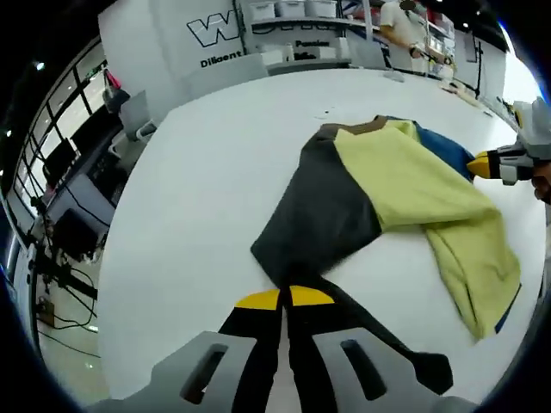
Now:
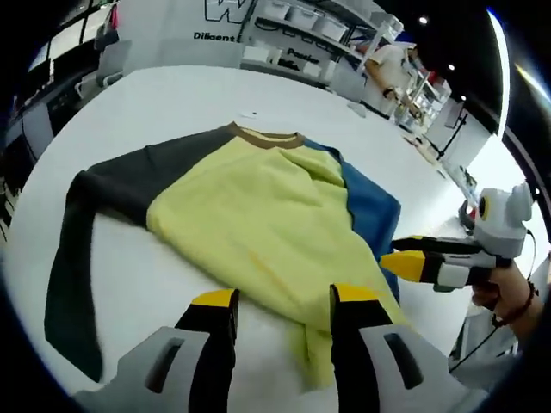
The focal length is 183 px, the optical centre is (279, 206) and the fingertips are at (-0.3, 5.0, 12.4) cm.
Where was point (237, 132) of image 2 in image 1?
[337, 126]
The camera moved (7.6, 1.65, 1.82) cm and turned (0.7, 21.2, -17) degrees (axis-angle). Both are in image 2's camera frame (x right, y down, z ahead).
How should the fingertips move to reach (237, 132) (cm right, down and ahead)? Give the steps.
Match in image 1: (337, 126)
Lens distortion: too large to triangulate
Estimated depth ~ 25.9 cm
Right of the camera ~ -6.5 cm
Down from the camera ~ -11.4 cm
From the fingertips = (right, down, depth) - fingertips = (-6.5, -11.4, 25.9) - (-0.3, 5.0, 12.4) = (-6.2, -16.4, 13.5) cm
Is that point where the fingertips would close? no
